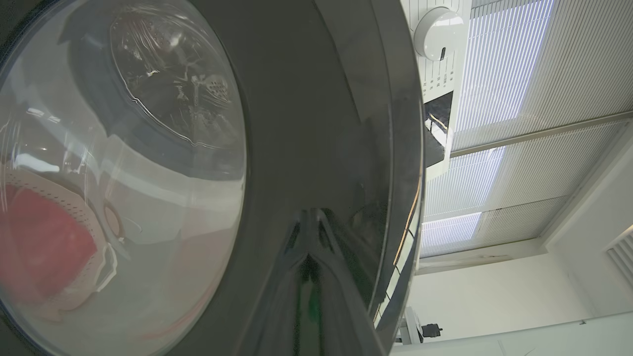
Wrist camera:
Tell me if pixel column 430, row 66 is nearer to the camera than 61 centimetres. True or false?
true

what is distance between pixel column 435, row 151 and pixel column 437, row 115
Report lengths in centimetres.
around 8.8 centimetres

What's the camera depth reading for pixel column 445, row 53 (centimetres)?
around 28.0 centimetres

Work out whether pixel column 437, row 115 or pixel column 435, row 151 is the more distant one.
pixel column 435, row 151

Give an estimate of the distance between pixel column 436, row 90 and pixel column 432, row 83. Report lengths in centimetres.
around 1.5 centimetres

